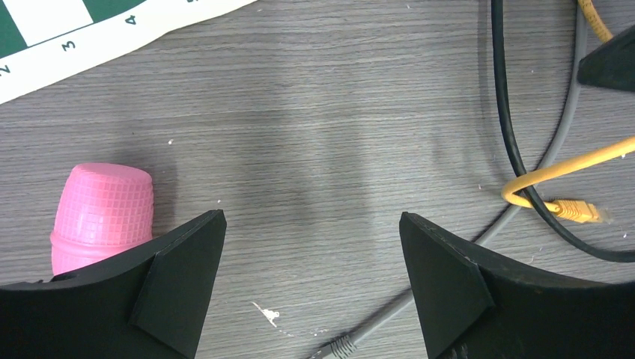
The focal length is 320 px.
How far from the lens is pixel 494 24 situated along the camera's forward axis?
8.18 inches

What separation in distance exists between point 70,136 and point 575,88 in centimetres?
32.6

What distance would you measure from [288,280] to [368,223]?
0.065 m

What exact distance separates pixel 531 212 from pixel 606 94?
99 mm

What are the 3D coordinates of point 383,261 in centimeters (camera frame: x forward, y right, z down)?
(21.9, 4.5, 5.5)

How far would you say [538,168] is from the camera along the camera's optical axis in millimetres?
226

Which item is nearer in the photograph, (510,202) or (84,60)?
(84,60)

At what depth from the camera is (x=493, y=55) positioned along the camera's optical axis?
214mm

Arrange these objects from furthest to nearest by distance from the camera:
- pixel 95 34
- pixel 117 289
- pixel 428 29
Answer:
pixel 428 29
pixel 95 34
pixel 117 289

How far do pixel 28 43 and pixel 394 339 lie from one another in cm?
28.9

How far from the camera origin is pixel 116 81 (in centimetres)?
18.6

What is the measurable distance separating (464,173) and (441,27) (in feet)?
0.319

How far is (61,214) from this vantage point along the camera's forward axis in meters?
0.156

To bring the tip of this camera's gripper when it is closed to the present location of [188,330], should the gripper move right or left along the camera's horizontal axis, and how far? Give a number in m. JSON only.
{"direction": "left", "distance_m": 0.041}

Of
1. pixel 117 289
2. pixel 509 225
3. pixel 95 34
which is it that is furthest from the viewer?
pixel 509 225

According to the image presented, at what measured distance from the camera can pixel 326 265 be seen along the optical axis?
0.704ft

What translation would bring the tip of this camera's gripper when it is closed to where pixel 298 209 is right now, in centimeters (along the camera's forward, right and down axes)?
(5.9, -0.9, 0.1)

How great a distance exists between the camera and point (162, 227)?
0.649 ft

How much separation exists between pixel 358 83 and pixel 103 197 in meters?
0.155

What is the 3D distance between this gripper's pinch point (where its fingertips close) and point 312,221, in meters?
0.061

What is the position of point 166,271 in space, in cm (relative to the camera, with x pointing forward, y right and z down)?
(9.4, -4.4, 2.7)

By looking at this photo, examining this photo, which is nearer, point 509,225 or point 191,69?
point 191,69

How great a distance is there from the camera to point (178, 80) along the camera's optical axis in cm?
19.0

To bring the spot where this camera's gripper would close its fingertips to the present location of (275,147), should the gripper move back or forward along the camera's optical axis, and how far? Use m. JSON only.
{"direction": "forward", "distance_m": 0.052}

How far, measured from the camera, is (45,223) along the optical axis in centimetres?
18.9

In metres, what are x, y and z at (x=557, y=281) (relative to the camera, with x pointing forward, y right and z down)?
(0.071, 0.053, 0.022)

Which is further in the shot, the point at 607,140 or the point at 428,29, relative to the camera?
the point at 607,140
